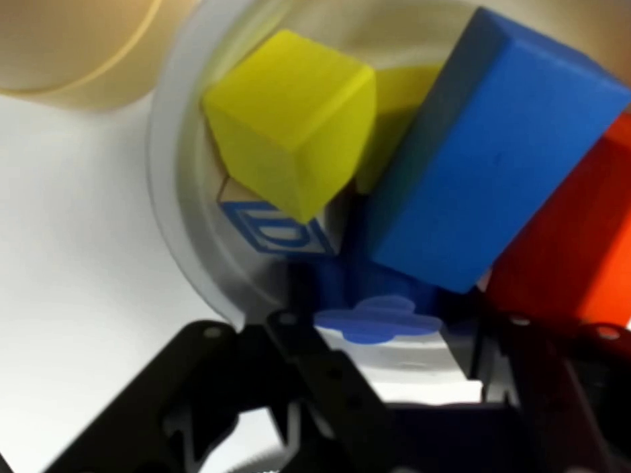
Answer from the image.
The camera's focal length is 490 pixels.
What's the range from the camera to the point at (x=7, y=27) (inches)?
4.0
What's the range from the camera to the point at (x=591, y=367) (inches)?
4.7
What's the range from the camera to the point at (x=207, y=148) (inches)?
5.4
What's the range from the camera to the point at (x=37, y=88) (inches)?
5.5
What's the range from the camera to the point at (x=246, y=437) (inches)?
8.4
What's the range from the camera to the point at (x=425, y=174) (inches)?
4.6
